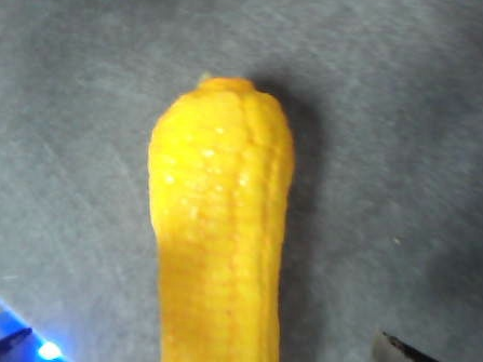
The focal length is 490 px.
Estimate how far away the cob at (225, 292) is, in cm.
14.4
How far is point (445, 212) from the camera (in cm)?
15.8
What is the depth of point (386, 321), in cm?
16.7
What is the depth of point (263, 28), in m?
0.165
